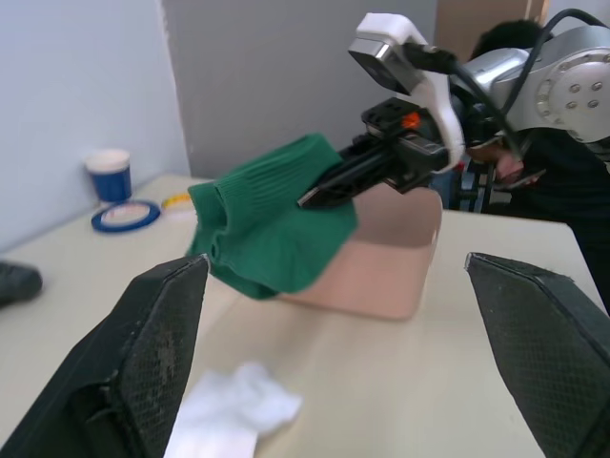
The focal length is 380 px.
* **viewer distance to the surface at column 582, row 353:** 6.0 centimetres
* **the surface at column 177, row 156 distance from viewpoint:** 89.7 centimetres
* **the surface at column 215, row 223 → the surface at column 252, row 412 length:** 16.7 centimetres
